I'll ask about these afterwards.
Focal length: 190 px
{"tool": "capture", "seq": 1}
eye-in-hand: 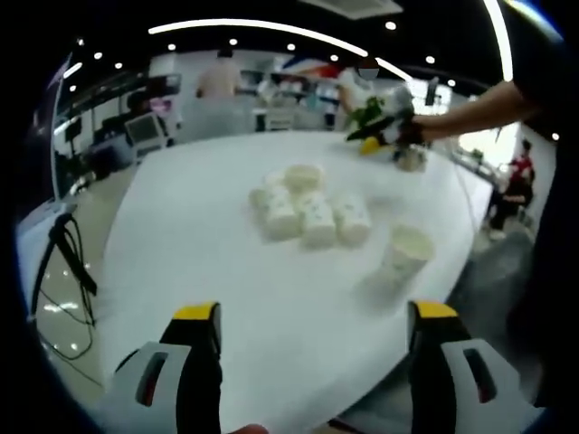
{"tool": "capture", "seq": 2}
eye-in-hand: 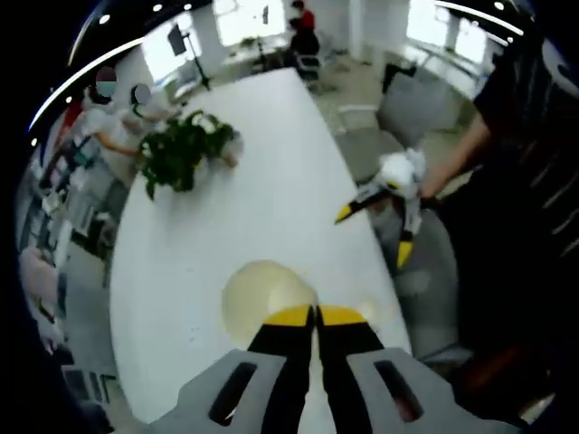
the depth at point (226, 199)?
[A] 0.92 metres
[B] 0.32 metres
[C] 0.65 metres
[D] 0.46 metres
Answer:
C
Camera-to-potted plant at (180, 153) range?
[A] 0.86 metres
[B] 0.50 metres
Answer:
B
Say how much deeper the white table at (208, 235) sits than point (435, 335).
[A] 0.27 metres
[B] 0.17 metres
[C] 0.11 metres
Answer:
A
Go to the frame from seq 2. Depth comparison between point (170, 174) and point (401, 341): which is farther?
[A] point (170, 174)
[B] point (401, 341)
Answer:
A
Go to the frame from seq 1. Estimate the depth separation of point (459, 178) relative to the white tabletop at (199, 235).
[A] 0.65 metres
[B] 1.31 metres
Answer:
A
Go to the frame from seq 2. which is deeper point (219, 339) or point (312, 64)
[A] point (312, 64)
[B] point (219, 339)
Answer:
A
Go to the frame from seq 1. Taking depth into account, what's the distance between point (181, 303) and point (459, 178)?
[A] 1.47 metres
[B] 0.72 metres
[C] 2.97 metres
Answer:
A
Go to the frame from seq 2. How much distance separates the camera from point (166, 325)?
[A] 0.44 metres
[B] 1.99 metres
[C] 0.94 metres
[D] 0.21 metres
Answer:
A
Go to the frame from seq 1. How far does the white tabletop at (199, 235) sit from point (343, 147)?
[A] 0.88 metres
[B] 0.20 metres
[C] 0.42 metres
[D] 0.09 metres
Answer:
A
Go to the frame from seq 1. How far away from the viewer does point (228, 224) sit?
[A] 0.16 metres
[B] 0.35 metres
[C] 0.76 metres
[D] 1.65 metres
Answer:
B
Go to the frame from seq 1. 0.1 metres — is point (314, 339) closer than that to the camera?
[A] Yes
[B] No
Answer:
B
